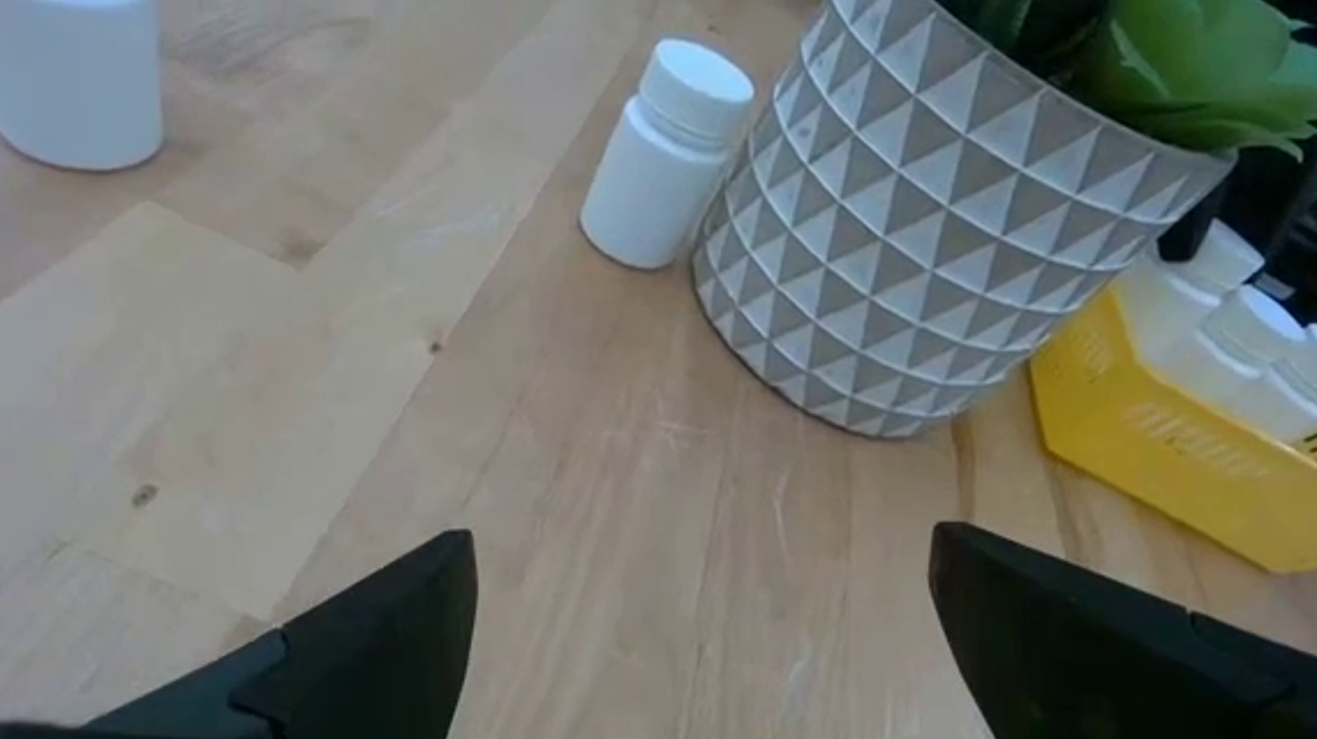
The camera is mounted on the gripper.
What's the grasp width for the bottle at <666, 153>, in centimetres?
Looks like 4.0 cm.

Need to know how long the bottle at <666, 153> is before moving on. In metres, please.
around 0.076 m

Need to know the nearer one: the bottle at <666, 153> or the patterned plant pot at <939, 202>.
Going with the patterned plant pot.

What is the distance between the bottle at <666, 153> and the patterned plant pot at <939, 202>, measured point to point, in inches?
3.4 in or so.

